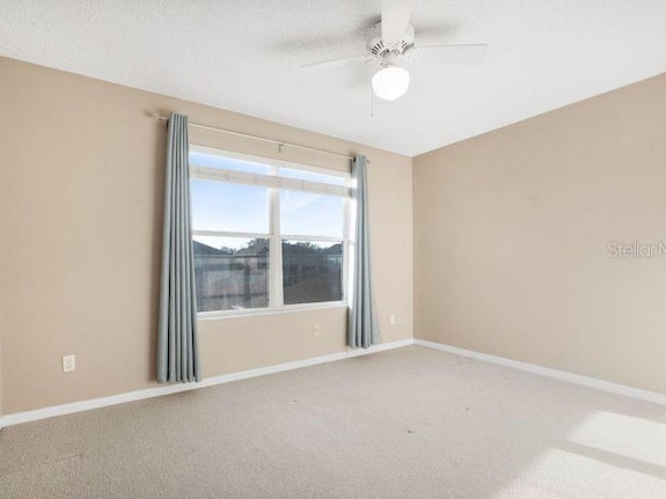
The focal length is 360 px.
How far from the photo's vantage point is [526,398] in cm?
292

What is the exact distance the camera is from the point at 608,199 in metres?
3.11

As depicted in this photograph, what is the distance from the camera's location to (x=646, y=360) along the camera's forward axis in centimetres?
289

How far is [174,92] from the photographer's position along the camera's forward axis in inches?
117

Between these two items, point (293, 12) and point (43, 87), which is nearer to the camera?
point (293, 12)

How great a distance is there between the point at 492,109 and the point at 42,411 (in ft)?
14.5

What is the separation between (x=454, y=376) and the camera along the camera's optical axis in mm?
3456

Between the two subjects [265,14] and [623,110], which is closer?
[265,14]

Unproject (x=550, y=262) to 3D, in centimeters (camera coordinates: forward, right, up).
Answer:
(349, 209, -12)

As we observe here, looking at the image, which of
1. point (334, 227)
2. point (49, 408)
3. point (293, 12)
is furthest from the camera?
point (334, 227)

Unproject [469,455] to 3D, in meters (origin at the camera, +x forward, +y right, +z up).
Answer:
(2.08, 0.79, -1.19)

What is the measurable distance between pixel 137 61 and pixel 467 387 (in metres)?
3.69

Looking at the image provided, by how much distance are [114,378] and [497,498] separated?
269 centimetres

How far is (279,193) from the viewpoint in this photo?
3688mm

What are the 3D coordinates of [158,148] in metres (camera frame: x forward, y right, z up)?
(2.98, -1.48, 0.85)

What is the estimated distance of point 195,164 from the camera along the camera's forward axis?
317cm

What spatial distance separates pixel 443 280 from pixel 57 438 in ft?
12.9

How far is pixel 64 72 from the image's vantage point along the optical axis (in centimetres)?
261

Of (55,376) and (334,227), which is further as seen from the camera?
(334,227)

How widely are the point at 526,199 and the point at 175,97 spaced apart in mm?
3487

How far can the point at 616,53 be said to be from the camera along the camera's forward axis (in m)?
2.51

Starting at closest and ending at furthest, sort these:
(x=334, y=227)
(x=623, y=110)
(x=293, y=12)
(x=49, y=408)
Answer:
(x=293, y=12) → (x=49, y=408) → (x=623, y=110) → (x=334, y=227)

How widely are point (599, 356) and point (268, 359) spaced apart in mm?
2975
